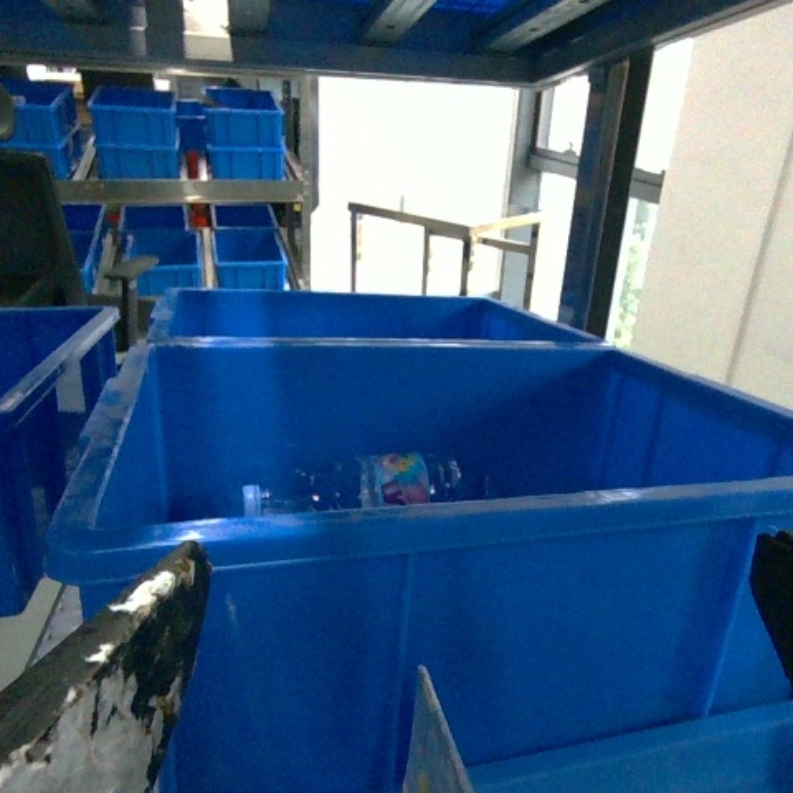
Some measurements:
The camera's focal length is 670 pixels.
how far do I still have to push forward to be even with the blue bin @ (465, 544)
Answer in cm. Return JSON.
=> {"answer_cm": 14.2}
